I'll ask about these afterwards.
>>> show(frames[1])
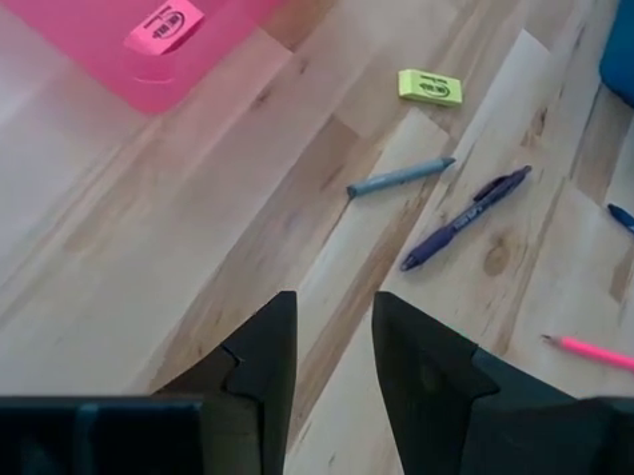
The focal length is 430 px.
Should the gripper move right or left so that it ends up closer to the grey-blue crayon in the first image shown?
right
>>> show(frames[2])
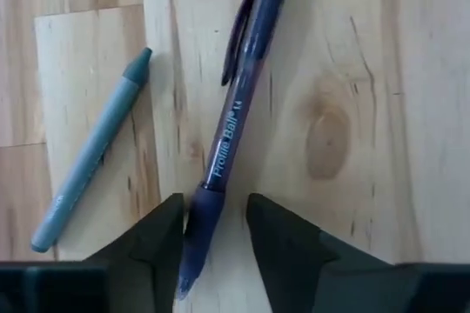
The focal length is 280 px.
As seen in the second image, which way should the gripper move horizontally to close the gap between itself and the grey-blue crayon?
left
